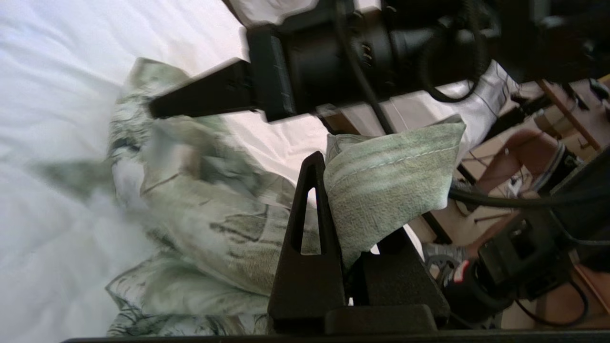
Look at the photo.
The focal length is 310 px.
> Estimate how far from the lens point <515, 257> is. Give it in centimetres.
41.3 cm
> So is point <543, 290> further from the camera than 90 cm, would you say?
No
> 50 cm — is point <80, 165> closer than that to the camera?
Yes
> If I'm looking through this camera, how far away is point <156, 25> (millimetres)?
508 mm
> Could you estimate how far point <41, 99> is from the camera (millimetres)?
375 mm
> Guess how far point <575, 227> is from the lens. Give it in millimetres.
351 mm
